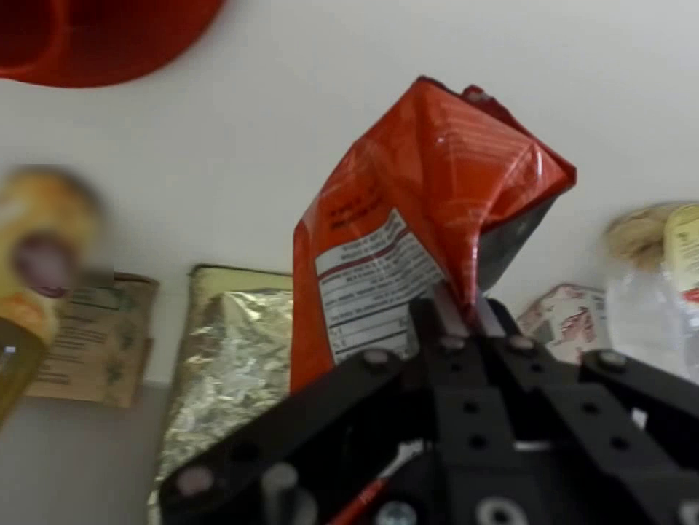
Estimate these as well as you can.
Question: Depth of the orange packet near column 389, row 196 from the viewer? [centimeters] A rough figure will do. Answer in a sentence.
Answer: The estimated depth of the orange packet near column 389, row 196 from the camera is 17 cm.

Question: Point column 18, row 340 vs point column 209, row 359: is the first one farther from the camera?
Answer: Nope

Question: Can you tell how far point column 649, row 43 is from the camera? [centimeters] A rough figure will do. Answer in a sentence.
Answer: Measured from the camera, point column 649, row 43 is 33 cm away.

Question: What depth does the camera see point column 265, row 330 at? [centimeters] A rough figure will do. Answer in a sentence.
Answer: The depth at point column 265, row 330 is 50 cm.

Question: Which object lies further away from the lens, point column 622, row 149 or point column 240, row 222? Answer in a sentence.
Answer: Of point column 622, row 149 and point column 240, row 222, the one sitting further away is point column 240, row 222.

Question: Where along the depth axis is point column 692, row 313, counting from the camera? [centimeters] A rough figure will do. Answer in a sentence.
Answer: Looking through the camera, point column 692, row 313 is about 43 cm away.

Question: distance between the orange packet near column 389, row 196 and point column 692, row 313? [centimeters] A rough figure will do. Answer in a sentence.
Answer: A string stretched from the orange packet near column 389, row 196 to point column 692, row 313 would measure 37 cm.

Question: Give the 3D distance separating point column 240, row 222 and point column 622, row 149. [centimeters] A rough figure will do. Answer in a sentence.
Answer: Point column 622, row 149 lies at a distance from point column 240, row 222 of about 31 cm.

